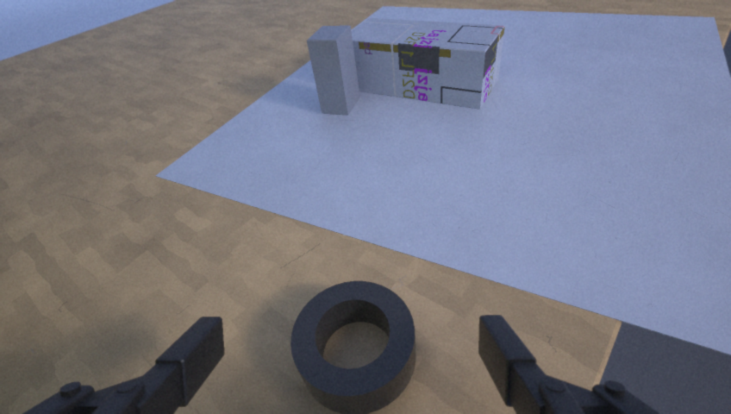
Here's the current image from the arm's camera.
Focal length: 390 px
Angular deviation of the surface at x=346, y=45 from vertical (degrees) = 0°
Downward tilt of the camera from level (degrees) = 42°
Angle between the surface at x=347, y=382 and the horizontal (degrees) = 0°
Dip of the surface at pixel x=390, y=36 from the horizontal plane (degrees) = 0°
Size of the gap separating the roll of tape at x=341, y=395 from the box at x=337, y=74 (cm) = 19 cm
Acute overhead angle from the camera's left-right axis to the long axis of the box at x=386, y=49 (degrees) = 29°
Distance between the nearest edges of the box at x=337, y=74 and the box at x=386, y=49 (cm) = 1 cm
